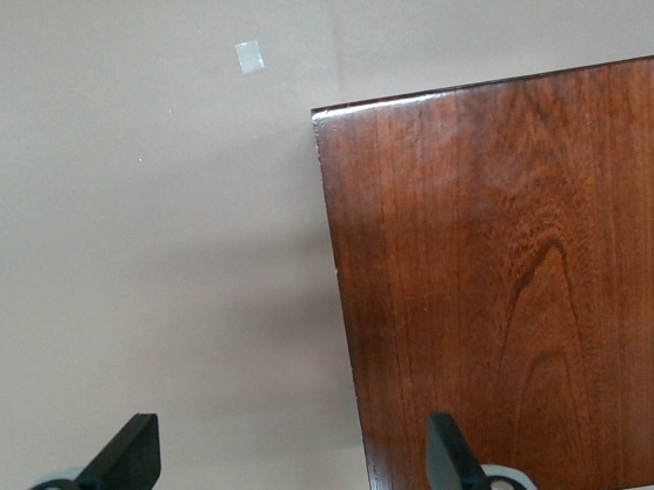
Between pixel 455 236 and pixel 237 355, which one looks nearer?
pixel 455 236

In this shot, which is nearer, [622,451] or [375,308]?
[375,308]

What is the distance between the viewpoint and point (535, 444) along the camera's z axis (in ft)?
1.20

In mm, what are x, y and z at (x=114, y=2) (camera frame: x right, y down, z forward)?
(-219, -250, 472)

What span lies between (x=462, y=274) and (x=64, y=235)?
0.45 meters

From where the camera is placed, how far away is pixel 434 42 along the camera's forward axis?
1.604ft

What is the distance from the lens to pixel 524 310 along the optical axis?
0.34 meters

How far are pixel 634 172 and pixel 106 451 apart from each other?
35.1 cm

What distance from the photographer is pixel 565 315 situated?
0.34m

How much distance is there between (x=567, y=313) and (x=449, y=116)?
17.1cm

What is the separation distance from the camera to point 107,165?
50.7cm

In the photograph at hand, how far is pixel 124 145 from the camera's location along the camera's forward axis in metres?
0.50

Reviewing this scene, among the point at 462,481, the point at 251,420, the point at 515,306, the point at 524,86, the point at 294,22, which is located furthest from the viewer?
the point at 251,420

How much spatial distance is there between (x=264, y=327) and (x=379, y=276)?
26.6 cm

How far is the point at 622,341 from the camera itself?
1.131 feet

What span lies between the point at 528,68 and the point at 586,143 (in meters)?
0.23

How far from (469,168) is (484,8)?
269mm

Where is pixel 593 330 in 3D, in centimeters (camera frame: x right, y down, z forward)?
(20.1, 6.5, 34.2)

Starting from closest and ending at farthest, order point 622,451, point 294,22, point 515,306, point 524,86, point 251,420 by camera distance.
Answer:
1. point 524,86
2. point 515,306
3. point 622,451
4. point 294,22
5. point 251,420

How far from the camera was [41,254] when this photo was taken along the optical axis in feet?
1.73

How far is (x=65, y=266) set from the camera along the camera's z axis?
0.53 meters

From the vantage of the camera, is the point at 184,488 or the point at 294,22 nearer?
the point at 294,22

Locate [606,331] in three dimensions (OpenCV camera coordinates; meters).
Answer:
(0.212, 0.066, 0.342)
